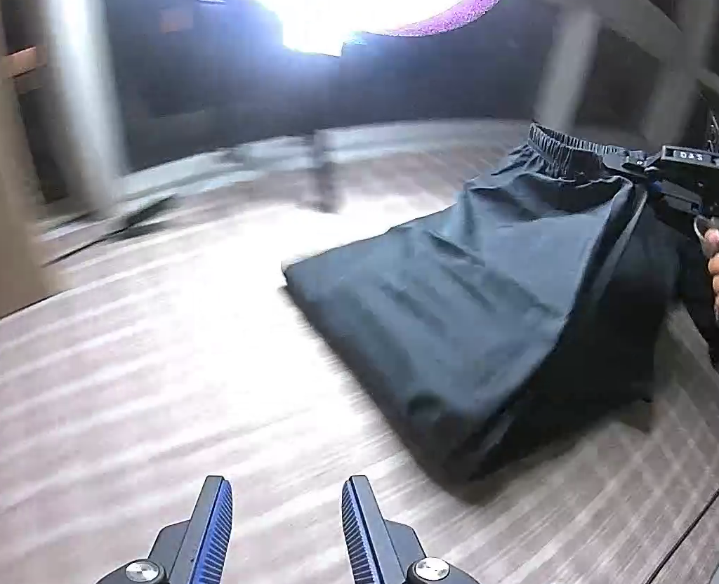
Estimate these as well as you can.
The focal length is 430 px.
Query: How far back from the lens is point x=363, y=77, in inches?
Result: 24.1 inches
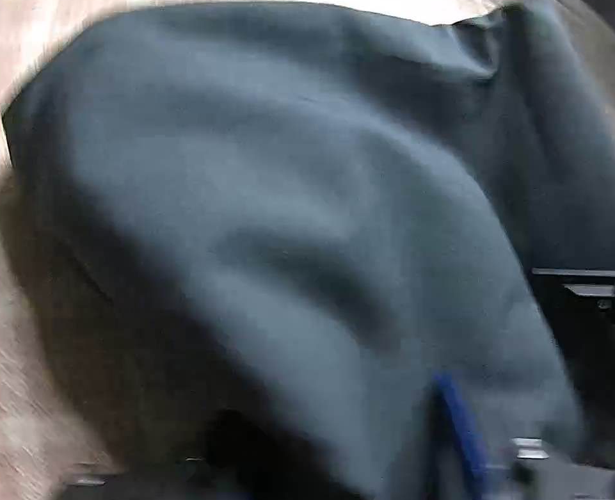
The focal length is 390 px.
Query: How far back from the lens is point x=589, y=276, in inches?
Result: 6.4 inches
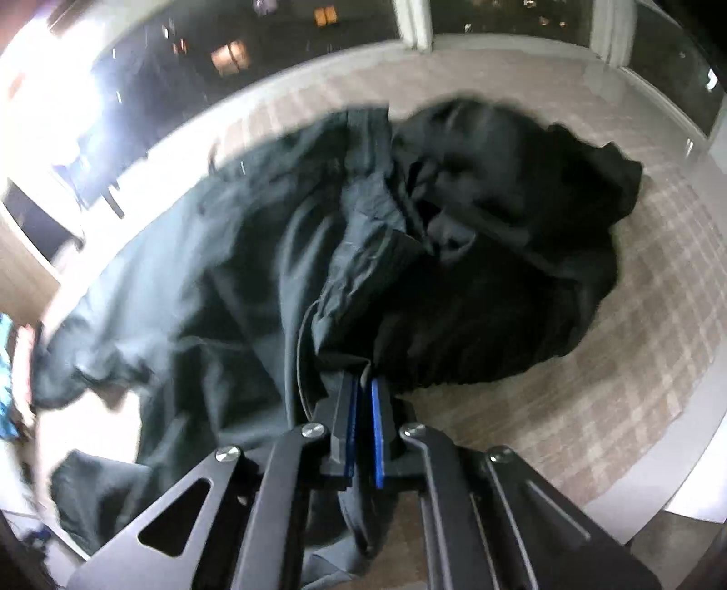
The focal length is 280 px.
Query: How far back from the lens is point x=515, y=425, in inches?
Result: 6.1 inches
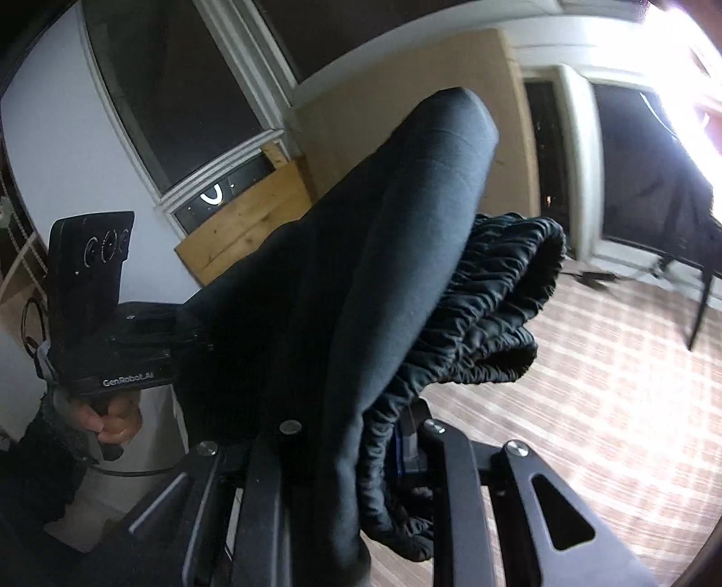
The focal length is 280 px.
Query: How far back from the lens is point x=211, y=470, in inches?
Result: 2.4 inches
